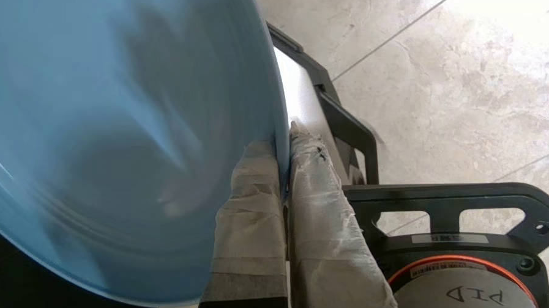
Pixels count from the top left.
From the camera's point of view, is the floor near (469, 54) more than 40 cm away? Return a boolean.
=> True
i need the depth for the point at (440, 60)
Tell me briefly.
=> I'd say 69.1 cm.
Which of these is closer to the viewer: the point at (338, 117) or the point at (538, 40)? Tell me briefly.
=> The closer one is the point at (338, 117).
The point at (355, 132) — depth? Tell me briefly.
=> It's roughly 55.3 cm from the lens.
